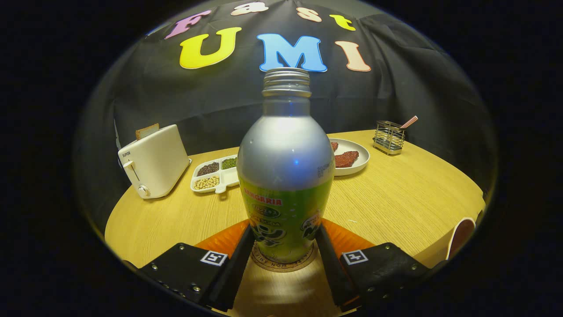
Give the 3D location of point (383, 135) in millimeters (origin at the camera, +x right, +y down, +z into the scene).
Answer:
(361, -121, 439)

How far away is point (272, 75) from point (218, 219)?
239mm

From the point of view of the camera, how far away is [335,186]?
26.4cm

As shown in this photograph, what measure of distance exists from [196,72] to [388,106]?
1.085 m

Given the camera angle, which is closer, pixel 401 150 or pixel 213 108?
pixel 401 150

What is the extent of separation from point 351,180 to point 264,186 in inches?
9.71

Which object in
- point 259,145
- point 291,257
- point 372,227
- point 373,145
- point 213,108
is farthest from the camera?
point 213,108

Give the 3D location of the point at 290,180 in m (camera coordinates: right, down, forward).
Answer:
(0.002, 0.009, 0.072)

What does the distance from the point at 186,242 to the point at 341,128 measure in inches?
31.66

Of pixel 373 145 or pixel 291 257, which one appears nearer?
pixel 291 257

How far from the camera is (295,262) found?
0.415 ft

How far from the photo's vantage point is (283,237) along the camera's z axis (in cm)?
9.8

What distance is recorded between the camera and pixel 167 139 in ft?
0.912

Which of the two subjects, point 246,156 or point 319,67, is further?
point 319,67

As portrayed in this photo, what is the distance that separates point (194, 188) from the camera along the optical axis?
27.1 centimetres

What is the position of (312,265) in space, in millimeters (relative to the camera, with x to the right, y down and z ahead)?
(31, 134, 124)

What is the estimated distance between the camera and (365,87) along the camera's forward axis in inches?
24.69

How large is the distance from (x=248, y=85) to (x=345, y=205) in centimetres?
59.3

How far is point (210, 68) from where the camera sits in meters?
0.415

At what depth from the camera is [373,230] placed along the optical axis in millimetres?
154

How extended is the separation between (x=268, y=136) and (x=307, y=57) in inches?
28.63

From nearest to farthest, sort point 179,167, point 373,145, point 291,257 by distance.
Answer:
point 291,257, point 179,167, point 373,145

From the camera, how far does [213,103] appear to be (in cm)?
49.0
